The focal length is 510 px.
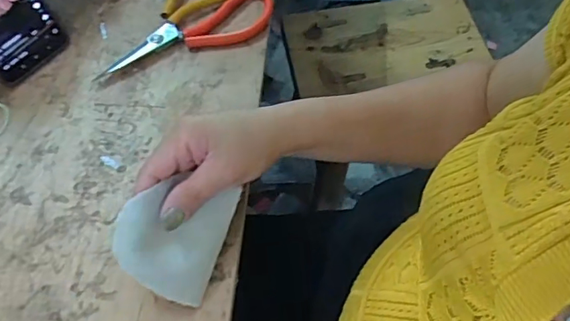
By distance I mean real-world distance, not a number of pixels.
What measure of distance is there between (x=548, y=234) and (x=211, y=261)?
0.23 m

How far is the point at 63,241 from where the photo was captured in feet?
1.34

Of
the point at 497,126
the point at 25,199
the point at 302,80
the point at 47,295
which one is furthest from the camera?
the point at 302,80

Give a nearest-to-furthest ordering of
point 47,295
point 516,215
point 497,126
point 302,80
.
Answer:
point 516,215, point 497,126, point 47,295, point 302,80

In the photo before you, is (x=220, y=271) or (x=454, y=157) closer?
(x=454, y=157)

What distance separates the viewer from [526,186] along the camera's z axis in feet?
0.83

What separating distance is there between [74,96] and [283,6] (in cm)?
102.8

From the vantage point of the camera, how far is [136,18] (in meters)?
0.53

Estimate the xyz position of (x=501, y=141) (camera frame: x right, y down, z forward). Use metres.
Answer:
(0.113, -0.010, 0.268)

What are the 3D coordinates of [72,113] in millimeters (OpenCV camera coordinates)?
(-195, -43, 470)

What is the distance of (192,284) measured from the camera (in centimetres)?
37.4

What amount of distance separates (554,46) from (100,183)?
0.35 m

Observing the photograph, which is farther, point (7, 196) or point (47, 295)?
point (7, 196)

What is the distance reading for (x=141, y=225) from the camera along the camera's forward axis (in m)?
0.36

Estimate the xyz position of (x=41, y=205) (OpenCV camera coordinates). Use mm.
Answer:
(-199, 37, 423)

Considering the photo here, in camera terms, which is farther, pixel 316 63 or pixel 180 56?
pixel 316 63

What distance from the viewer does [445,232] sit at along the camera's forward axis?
11.23 inches

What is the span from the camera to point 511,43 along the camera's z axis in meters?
1.41

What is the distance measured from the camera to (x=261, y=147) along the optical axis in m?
0.39

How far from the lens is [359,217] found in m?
0.55

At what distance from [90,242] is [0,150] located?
0.13 meters

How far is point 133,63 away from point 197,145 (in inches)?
6.69

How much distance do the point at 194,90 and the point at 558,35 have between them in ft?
1.02
